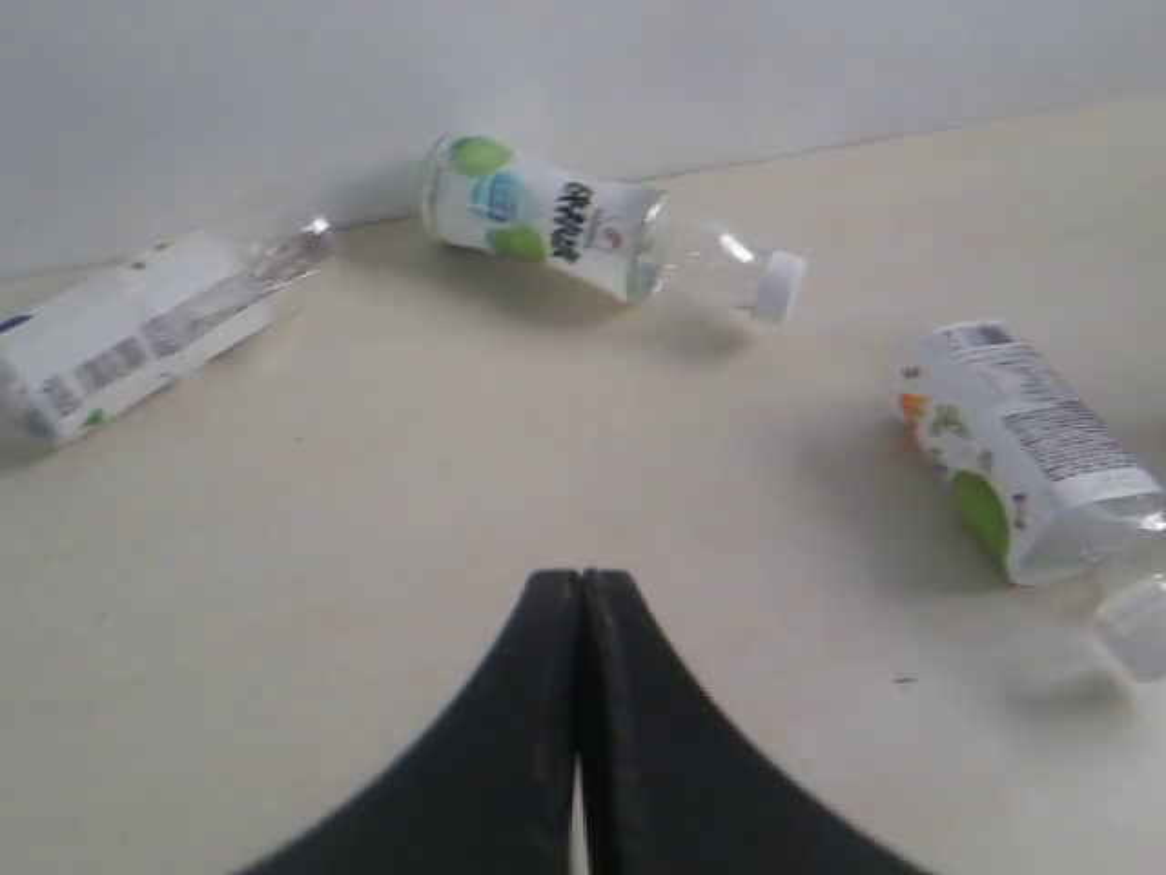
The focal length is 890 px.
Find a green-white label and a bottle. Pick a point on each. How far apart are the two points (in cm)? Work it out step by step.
Green-white label: at (492, 199), depth ~ 51.6 cm
Bottle: at (616, 236), depth ~ 49.6 cm
Difference across the image ~ 7.5 cm
Depth difference = 51.6 - 49.6 = 2.0 cm
Total distance = sqrt(difference across the image**2 + depth difference**2) = sqrt(7.5**2 + 2.0**2) = 7.8 cm
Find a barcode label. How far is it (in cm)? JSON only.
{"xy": [122, 356], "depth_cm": 41.7}
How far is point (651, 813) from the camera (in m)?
0.065
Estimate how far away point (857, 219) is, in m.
0.625
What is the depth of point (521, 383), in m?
0.488
